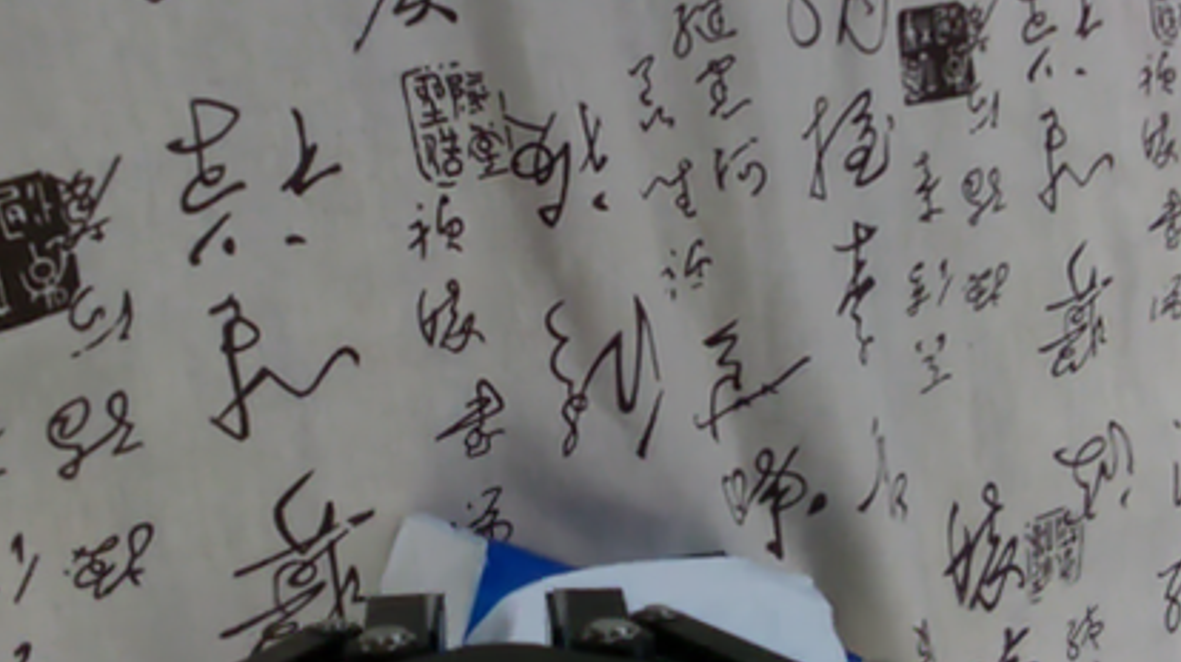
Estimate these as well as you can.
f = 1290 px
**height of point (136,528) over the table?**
0.0 centimeters

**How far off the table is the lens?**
29.6 centimeters

